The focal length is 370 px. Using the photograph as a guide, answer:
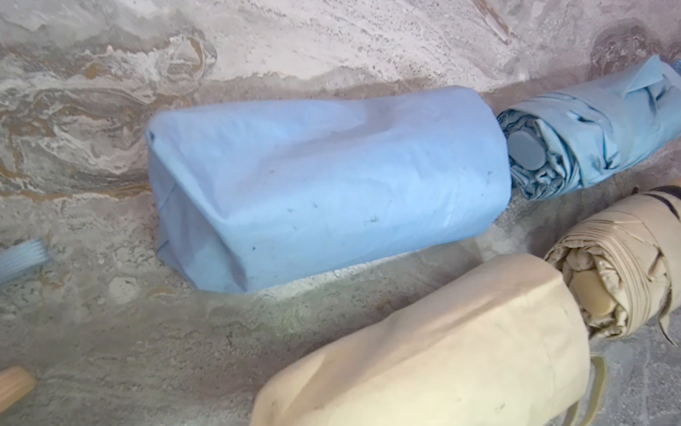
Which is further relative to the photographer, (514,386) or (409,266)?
(409,266)

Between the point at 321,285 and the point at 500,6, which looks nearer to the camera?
the point at 321,285

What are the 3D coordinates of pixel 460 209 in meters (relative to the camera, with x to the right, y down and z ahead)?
(0.051, 0.000, 0.173)

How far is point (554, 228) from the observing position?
25.6cm

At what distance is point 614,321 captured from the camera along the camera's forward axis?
209mm

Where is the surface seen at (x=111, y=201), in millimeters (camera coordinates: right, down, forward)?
(-92, -5, 137)

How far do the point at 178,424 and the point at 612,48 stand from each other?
37.9cm

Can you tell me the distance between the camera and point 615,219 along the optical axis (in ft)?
0.732

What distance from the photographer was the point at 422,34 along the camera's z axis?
234 mm

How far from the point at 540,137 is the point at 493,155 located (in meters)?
0.042

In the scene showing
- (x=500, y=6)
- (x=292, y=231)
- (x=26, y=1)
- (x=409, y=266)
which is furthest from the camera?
(x=500, y=6)

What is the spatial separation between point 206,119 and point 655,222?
246mm

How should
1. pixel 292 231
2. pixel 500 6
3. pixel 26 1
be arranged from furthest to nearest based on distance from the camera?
pixel 500 6, pixel 26 1, pixel 292 231

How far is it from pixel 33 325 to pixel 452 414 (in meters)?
0.151

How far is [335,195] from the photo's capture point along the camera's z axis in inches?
5.00

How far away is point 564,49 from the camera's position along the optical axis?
295 millimetres

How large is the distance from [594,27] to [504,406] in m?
0.293

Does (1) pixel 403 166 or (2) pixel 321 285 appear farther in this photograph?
(2) pixel 321 285

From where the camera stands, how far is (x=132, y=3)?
0.157 m

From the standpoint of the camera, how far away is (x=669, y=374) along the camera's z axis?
283 millimetres

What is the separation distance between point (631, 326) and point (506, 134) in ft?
0.370

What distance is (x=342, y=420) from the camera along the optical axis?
0.109m

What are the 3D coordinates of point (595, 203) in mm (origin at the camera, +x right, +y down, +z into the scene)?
(170, -4, 280)
